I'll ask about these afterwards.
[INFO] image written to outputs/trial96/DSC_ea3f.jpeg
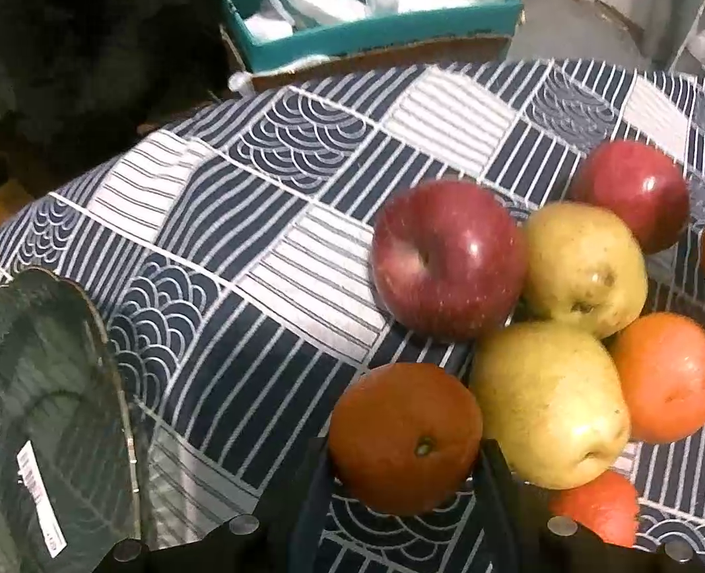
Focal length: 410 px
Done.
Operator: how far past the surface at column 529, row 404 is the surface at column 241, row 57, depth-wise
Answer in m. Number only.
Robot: 0.284
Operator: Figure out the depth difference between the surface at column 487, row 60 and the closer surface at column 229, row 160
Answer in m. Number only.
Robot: 0.239
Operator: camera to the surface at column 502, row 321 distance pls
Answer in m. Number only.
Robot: 0.160
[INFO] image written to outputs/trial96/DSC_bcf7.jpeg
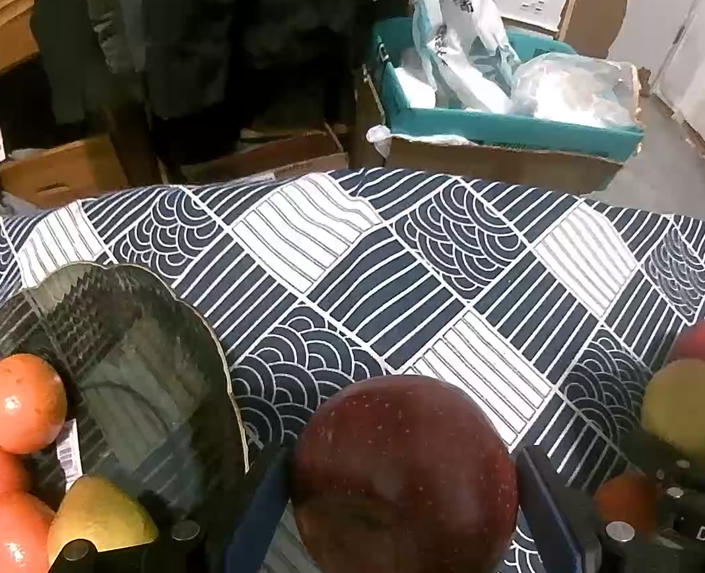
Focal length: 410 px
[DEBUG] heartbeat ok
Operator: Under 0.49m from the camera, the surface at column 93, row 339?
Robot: Yes
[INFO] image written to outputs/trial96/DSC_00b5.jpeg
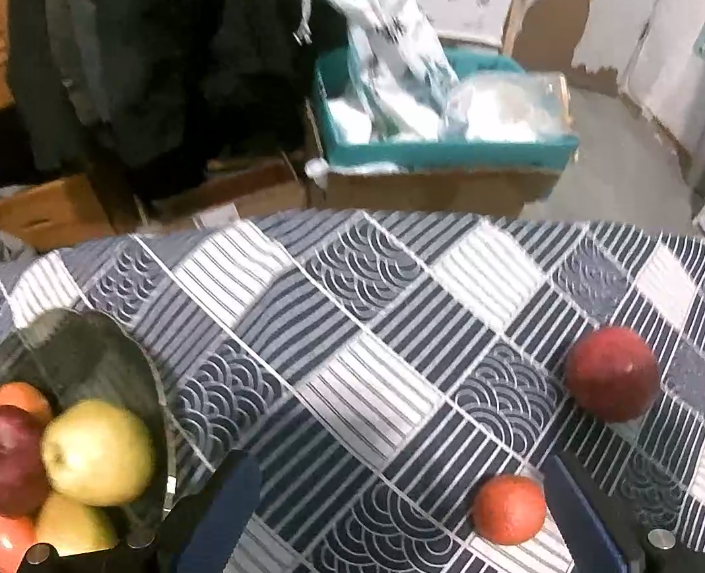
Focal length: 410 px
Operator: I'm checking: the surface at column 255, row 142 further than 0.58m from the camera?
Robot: Yes
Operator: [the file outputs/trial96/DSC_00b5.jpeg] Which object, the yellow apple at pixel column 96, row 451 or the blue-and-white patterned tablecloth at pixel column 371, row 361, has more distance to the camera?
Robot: blue-and-white patterned tablecloth
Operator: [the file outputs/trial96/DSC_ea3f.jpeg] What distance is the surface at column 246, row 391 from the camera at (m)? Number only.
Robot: 0.170
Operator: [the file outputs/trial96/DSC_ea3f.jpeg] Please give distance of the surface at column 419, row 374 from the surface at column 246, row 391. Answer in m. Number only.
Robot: 0.092
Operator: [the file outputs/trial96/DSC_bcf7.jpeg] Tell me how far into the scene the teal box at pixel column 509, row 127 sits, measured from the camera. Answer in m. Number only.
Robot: 0.413
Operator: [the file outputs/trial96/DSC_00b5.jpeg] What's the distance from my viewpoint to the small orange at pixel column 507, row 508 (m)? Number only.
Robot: 0.191
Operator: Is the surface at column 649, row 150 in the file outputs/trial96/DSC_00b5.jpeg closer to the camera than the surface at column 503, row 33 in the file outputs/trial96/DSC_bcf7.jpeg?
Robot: No
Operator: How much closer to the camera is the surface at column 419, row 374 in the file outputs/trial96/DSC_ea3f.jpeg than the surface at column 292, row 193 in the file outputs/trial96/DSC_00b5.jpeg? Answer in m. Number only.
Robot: 0.589
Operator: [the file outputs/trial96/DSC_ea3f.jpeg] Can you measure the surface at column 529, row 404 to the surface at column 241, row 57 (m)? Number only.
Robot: 0.462
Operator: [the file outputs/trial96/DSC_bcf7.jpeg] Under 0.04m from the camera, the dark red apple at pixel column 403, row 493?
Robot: No
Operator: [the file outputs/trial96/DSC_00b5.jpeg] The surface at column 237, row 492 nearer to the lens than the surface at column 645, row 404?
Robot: Yes
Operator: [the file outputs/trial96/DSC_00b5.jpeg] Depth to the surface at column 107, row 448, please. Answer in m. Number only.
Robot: 0.182
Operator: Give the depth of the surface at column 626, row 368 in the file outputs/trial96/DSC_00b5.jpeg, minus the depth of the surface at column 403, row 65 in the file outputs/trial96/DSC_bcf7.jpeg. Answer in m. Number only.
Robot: -0.275
